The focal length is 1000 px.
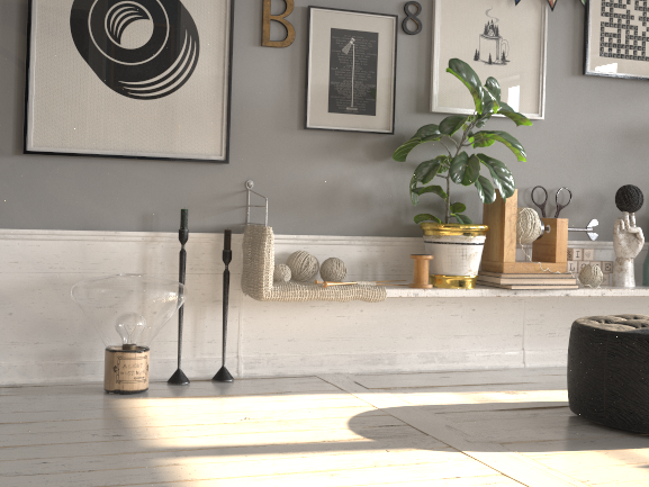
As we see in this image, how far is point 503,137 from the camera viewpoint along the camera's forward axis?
410cm

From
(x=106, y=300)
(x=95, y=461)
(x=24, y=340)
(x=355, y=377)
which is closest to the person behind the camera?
(x=95, y=461)

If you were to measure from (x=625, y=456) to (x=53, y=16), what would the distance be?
263 cm

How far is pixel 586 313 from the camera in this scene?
478cm

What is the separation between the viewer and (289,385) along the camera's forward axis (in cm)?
402

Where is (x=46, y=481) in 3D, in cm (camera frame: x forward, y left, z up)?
(258, 70, -60)

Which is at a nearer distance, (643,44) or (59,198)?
(59,198)

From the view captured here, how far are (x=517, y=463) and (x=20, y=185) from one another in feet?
7.18

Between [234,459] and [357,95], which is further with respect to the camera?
[357,95]

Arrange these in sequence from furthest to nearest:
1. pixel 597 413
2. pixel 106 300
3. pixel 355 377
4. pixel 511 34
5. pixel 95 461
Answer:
pixel 511 34, pixel 355 377, pixel 106 300, pixel 597 413, pixel 95 461

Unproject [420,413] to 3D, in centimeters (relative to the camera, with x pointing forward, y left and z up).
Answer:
(354, -34, -60)

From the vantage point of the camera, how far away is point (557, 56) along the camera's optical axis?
4664 millimetres

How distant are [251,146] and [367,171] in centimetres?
53

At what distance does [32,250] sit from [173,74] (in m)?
0.89

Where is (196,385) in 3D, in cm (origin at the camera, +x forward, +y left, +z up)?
(398, 51, -56)

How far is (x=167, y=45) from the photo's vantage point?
4.02 m

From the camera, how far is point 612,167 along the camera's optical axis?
4793mm

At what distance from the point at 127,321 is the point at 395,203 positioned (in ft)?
4.49

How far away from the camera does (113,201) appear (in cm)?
401

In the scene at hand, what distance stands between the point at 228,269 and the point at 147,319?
59cm

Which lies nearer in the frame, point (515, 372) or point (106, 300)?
point (106, 300)

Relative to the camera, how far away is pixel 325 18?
4.25m

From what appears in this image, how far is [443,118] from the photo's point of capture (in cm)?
448
